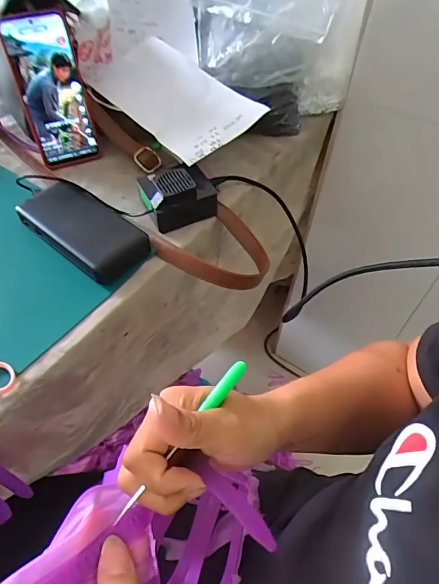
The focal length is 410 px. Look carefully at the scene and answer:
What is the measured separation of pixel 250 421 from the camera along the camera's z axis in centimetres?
24.4

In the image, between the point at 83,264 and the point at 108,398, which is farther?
the point at 108,398

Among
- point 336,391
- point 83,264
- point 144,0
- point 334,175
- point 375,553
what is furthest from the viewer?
point 334,175

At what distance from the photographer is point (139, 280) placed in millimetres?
431

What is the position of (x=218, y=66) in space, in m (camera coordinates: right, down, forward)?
(-0.001, -0.304, 0.567)

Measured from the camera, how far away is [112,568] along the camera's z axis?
0.20 metres

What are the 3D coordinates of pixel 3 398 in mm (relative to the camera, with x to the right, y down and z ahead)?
(-182, 90, 338)

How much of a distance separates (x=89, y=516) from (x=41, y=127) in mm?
476

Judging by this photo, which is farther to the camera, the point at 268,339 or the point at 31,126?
the point at 268,339

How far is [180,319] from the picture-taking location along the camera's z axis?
0.57 meters

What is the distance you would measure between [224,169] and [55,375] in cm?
34.4

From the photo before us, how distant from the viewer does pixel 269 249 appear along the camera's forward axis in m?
0.79

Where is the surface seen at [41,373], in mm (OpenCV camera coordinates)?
(-156, 72, 354)

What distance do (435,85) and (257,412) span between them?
1.784 feet

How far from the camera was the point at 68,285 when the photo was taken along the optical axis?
51.9cm

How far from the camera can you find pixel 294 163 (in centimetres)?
62.3

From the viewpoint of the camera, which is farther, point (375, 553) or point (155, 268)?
point (155, 268)

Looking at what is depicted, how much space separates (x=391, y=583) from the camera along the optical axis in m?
0.20

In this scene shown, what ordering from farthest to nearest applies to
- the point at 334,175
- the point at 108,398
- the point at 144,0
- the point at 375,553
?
the point at 334,175 > the point at 144,0 > the point at 108,398 > the point at 375,553

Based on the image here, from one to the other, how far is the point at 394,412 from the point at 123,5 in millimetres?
640

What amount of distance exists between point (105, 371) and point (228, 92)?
0.39 meters

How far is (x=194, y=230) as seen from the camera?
0.48 meters

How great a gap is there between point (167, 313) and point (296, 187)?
34.2 cm
